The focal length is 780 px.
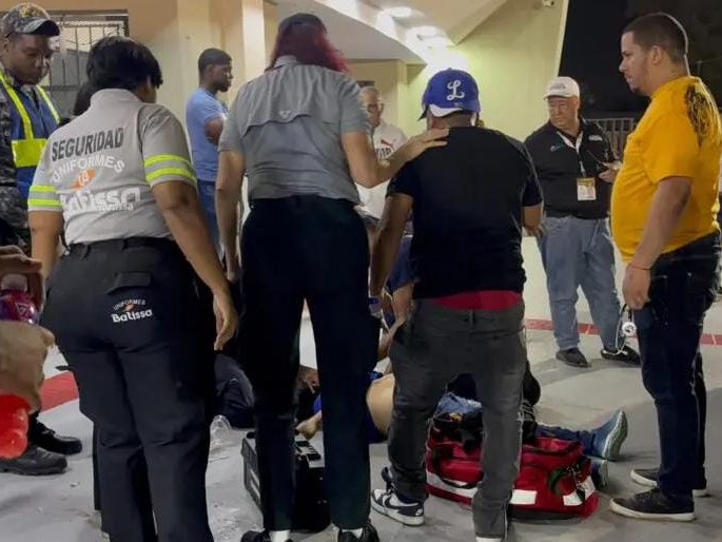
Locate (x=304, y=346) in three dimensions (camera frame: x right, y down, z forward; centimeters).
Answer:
(-37, 49, 504)

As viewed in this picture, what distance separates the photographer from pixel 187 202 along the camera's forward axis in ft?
6.59

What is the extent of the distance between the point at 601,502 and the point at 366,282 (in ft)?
4.25

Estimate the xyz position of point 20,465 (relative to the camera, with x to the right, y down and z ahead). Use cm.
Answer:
(-136, 78, 313)

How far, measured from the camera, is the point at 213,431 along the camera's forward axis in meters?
3.50

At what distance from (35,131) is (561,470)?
234cm

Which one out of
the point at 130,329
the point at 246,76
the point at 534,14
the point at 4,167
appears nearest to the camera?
the point at 130,329

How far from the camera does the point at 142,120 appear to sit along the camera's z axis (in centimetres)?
202

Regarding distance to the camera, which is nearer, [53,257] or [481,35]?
[53,257]

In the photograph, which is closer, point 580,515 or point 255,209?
point 255,209

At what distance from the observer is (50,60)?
3.07 metres

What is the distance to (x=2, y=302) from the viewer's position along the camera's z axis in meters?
1.88

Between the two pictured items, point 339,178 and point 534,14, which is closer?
point 339,178

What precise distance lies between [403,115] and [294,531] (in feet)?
37.0

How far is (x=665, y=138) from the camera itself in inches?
93.7

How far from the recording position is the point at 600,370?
4425 millimetres

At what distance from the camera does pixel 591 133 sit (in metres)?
4.57

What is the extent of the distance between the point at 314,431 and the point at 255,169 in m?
1.45

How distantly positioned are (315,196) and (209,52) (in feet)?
9.27

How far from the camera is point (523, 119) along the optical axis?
43.4 ft

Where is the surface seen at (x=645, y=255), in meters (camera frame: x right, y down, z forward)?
(0.90, -0.05, 2.43)

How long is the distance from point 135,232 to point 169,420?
50 centimetres

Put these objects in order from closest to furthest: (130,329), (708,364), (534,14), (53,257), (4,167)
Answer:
(130,329) → (53,257) → (4,167) → (708,364) → (534,14)
